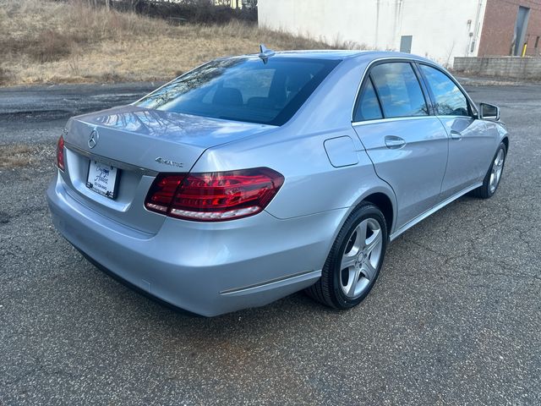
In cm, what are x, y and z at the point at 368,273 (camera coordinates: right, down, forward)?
(67, 49, 293)

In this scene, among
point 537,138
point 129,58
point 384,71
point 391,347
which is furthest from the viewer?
point 129,58

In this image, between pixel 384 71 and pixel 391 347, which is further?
pixel 384 71

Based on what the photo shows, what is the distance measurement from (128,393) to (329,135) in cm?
172

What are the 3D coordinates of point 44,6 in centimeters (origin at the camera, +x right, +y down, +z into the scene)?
(-1519, -1321, 2852)

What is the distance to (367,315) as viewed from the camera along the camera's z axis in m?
2.79

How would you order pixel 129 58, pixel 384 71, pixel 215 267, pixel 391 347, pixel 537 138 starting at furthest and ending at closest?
pixel 129 58
pixel 537 138
pixel 384 71
pixel 391 347
pixel 215 267

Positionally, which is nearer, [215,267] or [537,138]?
[215,267]

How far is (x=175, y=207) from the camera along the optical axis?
6.64 ft

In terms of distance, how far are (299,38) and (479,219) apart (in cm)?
3104

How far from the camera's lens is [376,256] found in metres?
2.99

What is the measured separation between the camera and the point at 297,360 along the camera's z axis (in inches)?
92.7

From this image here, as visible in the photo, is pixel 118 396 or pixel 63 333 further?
pixel 63 333

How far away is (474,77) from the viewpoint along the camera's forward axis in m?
25.6

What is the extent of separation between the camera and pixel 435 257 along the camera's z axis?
358 centimetres

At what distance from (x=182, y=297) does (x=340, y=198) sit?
1030 millimetres

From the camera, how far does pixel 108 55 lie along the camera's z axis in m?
22.6

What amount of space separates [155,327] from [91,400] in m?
0.59

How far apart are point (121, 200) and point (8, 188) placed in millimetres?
3308

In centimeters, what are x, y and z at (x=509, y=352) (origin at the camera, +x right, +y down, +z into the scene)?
(138, 86, 245)

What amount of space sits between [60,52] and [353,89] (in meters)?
23.6

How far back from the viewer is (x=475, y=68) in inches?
1061

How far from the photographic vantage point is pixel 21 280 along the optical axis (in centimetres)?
304
